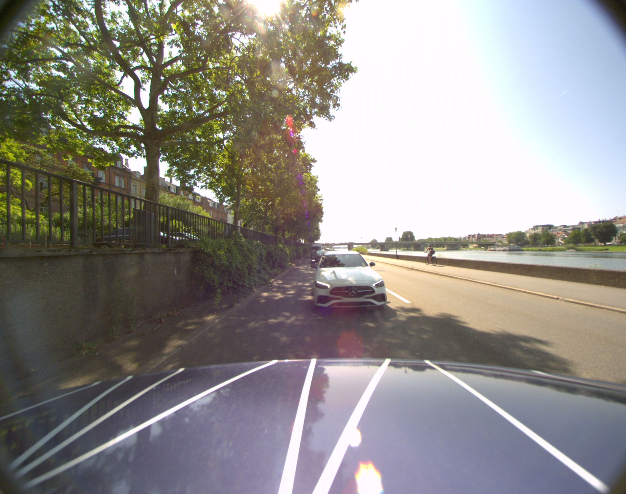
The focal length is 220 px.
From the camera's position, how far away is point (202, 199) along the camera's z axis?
7590cm

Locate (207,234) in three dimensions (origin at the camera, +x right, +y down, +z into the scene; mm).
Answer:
(-3448, -477, 7099)

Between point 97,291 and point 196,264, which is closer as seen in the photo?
point 97,291

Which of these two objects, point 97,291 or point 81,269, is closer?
point 81,269

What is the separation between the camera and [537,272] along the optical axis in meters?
9.90

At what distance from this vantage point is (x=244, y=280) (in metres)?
7.95

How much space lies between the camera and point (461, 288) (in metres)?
8.78

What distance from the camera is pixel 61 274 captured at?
2.89 meters

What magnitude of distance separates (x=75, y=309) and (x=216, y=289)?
2.84 meters

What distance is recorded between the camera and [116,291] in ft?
11.8

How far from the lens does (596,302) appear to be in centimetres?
617

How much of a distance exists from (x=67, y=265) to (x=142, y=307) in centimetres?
157

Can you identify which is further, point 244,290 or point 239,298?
point 244,290

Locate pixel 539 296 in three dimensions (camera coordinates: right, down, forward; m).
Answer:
(7.24, 1.50, 7.05)

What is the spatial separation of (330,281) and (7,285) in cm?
509

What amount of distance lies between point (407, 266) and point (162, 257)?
679 inches

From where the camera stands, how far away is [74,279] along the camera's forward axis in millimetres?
3044

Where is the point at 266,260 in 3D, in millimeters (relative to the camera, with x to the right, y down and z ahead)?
(-2913, 689, 13411)

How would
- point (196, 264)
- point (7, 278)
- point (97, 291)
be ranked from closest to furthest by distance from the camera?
point (7, 278) < point (97, 291) < point (196, 264)

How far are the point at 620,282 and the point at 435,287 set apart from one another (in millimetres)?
5381

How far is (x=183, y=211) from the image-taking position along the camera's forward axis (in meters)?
41.9

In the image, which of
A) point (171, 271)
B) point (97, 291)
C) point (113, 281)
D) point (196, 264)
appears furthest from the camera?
point (196, 264)

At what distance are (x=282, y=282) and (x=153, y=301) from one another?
7.16m
